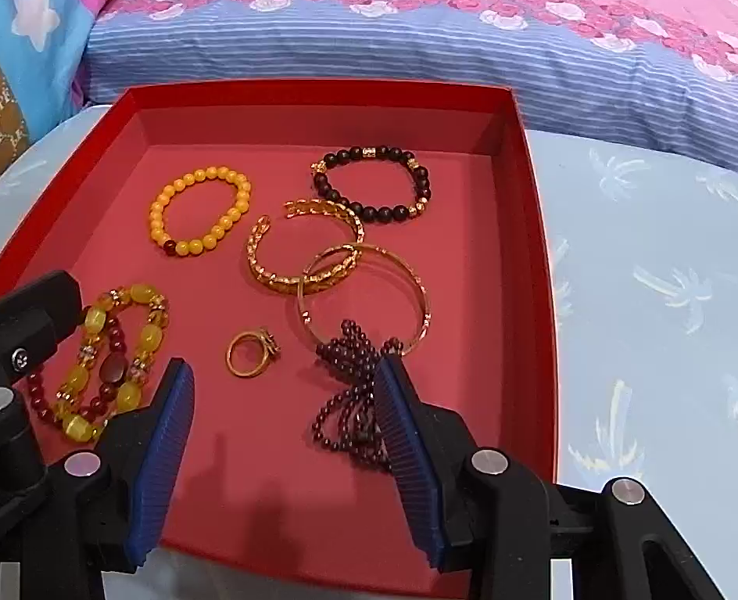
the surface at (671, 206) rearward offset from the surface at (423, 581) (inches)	3.9
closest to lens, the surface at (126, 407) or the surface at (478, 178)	surface at (126, 407)
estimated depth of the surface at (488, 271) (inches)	8.9
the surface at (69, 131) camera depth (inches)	12.6
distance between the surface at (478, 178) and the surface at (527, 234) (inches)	3.1
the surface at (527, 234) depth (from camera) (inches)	7.8
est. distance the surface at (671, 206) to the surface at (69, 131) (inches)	17.3
